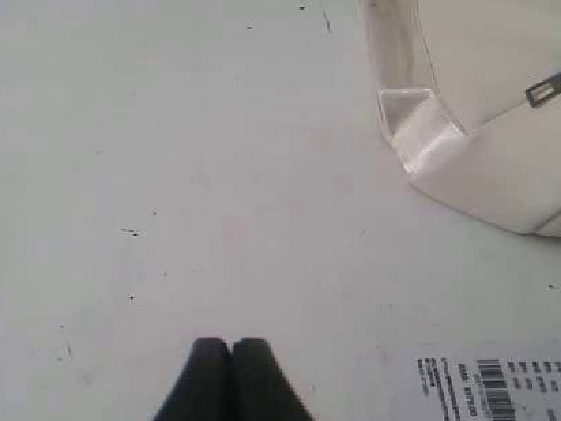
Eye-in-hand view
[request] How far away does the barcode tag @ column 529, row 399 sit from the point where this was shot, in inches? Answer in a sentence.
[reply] The camera sees the barcode tag @ column 529, row 399 at a depth of 10.1 in.
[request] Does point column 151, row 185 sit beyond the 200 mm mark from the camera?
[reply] Yes
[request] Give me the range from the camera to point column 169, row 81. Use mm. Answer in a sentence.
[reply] The distance from the camera to point column 169, row 81 is 411 mm.
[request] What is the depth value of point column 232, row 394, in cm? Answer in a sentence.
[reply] Looking through the camera, point column 232, row 394 is about 9.4 cm away.
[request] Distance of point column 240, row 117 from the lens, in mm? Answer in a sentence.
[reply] Looking through the camera, point column 240, row 117 is about 383 mm away.
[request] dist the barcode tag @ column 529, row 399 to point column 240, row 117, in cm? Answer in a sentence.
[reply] The distance of the barcode tag @ column 529, row 399 from point column 240, row 117 is about 20.9 cm.
